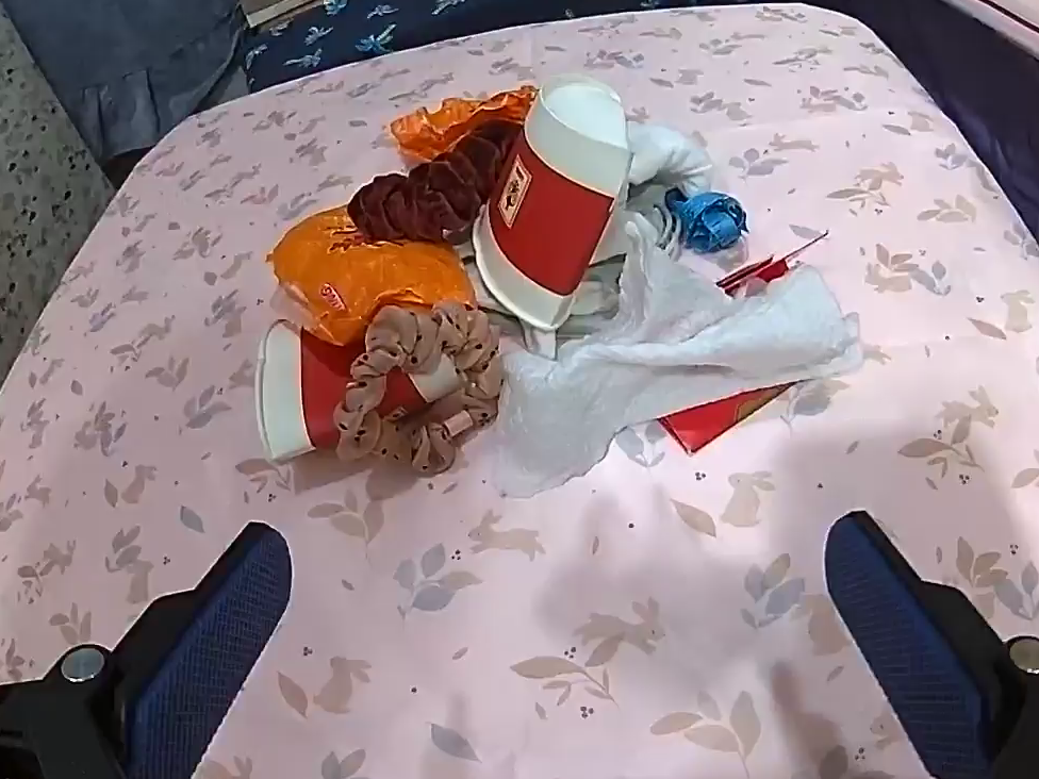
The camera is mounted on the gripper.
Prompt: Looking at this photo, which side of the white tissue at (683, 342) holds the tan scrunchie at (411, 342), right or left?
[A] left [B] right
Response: [A] left

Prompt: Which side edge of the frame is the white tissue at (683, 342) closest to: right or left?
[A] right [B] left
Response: [A] right

